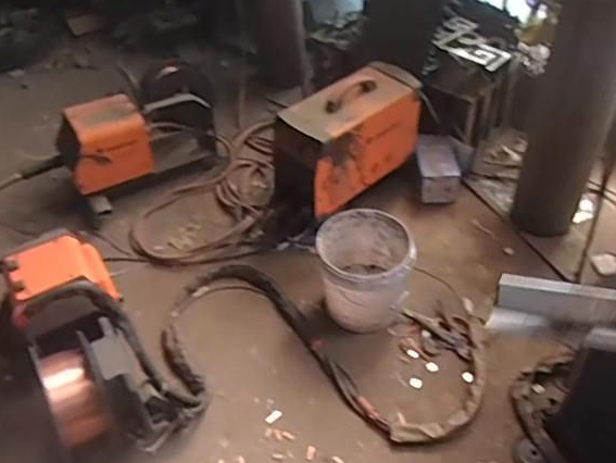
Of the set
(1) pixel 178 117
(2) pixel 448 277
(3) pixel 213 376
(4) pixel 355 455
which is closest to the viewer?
(4) pixel 355 455

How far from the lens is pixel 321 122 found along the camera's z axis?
5.701ft

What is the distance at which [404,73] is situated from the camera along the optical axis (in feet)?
6.283

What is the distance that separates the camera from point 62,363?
1.303 metres

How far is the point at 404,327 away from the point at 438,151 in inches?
26.74

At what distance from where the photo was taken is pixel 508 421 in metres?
1.555

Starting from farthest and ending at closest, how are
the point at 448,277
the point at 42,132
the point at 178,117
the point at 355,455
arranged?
the point at 42,132
the point at 178,117
the point at 448,277
the point at 355,455

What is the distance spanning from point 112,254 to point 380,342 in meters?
0.909

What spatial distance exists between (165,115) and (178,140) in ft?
0.367

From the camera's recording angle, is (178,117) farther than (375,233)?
Yes

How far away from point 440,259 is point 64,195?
1.236 metres

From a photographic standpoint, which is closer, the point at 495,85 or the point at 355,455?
the point at 355,455

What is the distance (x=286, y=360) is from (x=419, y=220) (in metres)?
0.651

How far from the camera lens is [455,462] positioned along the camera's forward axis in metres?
1.481

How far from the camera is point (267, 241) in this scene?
6.362ft

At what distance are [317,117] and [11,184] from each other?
3.563 feet

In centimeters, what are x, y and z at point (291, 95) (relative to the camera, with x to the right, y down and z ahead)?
(-6.6, -56.6, 251.9)

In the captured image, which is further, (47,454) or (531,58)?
(531,58)

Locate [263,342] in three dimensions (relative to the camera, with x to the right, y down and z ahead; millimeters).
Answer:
(-122, 306, 1715)

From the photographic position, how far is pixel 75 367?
50.71 inches

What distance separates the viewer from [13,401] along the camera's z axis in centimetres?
159.5

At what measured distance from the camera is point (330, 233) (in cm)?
177.9

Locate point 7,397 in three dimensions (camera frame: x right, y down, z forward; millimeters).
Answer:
(-768, 422, 1610)
